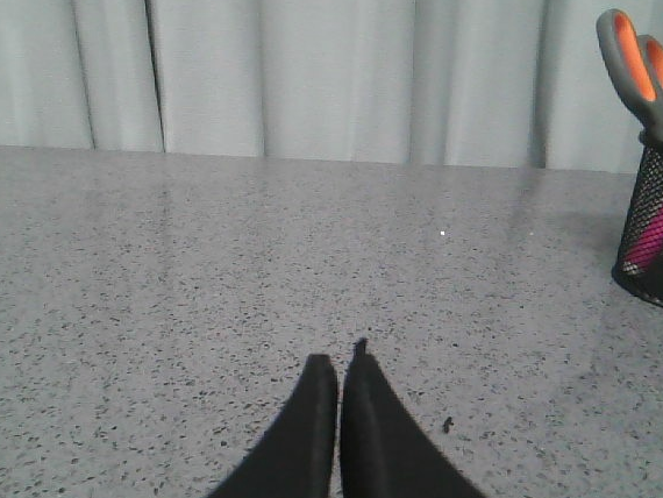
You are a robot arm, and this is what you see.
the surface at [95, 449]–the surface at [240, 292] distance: 133 mm
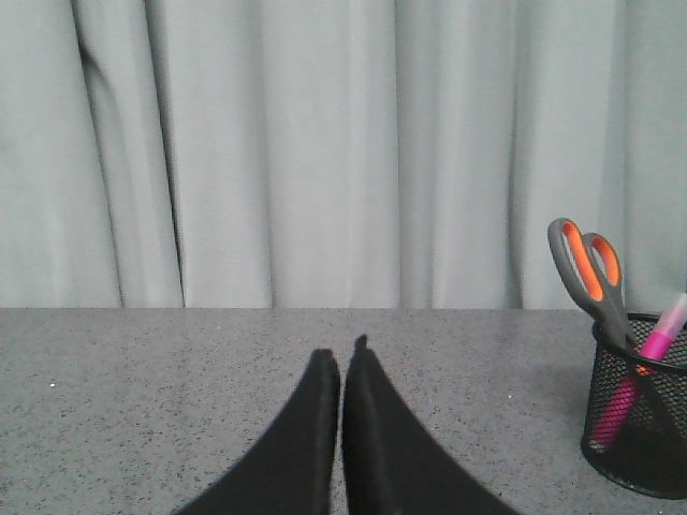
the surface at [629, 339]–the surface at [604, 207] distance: 280 mm
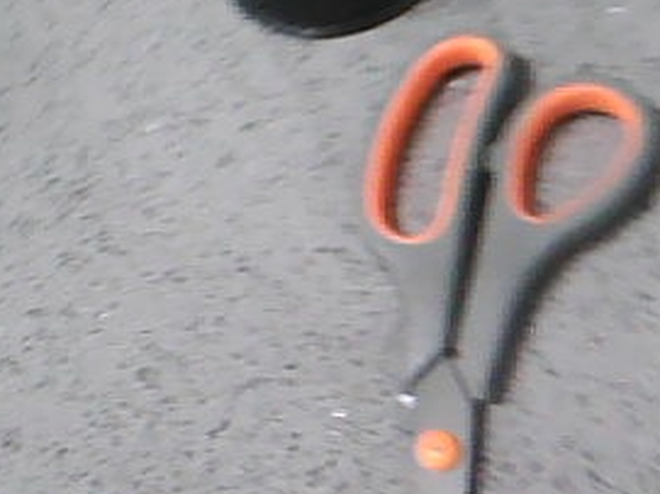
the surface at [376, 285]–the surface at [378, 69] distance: 72 mm
